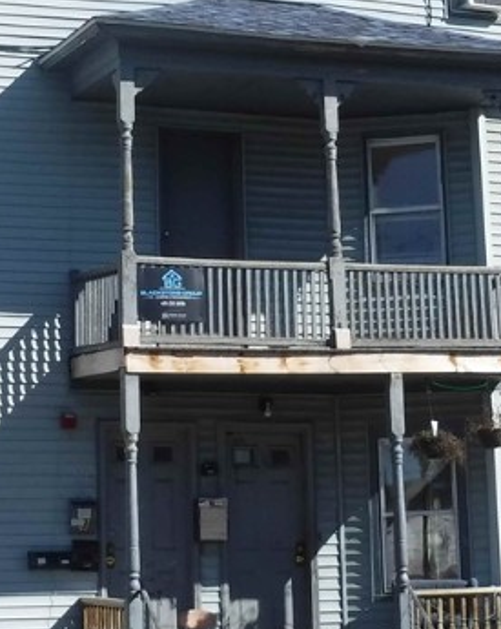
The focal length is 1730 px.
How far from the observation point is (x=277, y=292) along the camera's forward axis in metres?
17.0

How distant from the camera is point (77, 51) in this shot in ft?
56.6

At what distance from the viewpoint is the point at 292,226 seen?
61.7ft

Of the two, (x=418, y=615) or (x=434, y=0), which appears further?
(x=434, y=0)

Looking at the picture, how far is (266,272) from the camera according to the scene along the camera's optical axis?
17.4 m

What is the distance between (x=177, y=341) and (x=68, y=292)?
180 cm

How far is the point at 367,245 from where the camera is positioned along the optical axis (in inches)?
742

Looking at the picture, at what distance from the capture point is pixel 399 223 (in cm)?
1901

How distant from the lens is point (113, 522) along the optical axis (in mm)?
17781

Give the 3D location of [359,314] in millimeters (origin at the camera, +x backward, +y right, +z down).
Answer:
(-17205, 1084, -3)

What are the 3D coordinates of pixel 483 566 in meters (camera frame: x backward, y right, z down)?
(-18.39, 2.44, 2.62)

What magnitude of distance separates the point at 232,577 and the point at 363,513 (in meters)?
1.56

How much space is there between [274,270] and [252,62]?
209 centimetres

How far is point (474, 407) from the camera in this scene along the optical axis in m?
18.6

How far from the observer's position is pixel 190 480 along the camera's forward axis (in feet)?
60.3

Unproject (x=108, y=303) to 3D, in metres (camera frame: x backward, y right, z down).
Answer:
(-16.90, -1.39, -0.11)

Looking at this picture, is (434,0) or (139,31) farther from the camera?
(434,0)

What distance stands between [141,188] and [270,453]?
124 inches

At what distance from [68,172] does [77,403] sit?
7.90ft

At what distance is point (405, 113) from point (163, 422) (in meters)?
4.29

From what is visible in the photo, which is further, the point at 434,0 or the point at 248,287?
the point at 434,0
